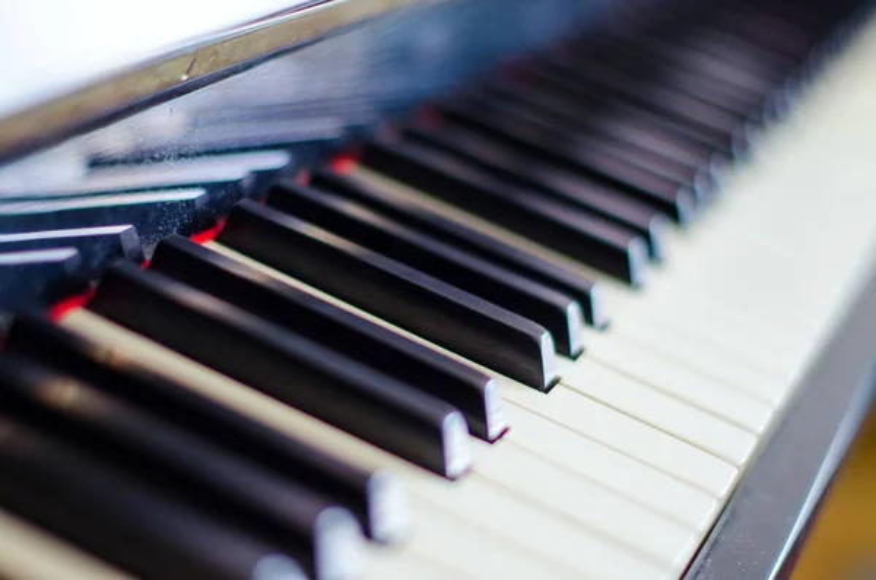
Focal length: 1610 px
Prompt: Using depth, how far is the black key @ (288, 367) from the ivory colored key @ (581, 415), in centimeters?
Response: Just about 7.2 cm.

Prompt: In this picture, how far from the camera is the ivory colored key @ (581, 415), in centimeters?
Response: It's 36.5 cm away.

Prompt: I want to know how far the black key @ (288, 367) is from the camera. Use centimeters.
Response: I'd estimate 33.5 cm.

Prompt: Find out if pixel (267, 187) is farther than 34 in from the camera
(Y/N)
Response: N

